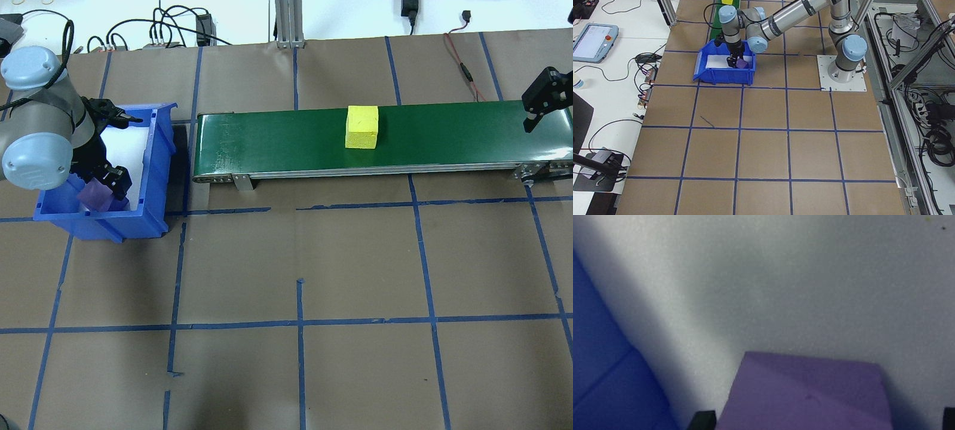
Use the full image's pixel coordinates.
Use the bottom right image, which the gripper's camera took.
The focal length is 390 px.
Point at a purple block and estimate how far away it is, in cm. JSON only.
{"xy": [808, 415], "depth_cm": 13.3}
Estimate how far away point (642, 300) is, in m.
0.172
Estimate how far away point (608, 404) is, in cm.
15.2
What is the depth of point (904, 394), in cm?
17.7
